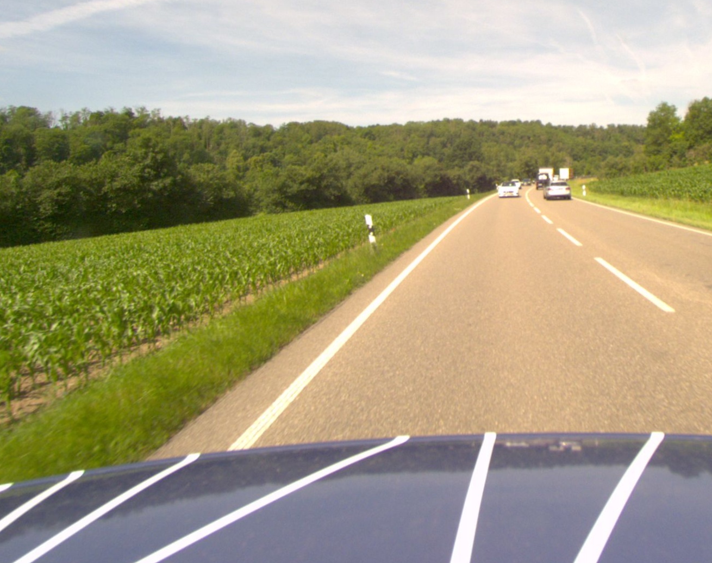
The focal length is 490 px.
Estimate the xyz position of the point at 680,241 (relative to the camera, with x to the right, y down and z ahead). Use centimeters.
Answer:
(797, -79, 1071)

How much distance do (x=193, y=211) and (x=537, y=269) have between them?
7168 cm

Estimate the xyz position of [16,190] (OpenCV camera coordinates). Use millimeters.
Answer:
(-35605, -10794, 65734)

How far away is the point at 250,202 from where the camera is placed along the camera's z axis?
8194 cm

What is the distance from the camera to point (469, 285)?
8.00 metres

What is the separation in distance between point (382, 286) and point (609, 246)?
19.4 feet

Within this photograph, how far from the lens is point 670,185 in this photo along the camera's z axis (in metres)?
25.8

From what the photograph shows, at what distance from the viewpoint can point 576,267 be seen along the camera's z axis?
8564 mm

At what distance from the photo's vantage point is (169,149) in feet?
234

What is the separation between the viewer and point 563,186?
30733 mm

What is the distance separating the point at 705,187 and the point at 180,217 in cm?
6642

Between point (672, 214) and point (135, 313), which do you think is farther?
point (672, 214)

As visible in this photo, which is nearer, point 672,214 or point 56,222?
point 672,214

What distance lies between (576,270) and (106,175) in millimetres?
68155

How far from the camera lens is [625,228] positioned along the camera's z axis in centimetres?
1406

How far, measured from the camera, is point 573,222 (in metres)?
16.9

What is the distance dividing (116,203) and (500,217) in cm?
5810

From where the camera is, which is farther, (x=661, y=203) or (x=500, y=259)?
(x=661, y=203)

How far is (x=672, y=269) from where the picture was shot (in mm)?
7801

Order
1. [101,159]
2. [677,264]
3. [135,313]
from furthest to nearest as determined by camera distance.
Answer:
[101,159], [135,313], [677,264]

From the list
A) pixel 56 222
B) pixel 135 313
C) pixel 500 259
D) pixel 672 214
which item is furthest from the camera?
pixel 56 222

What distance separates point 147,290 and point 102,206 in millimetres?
61643

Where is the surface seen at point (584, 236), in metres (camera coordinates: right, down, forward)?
(6.32, -1.08, 12.70)
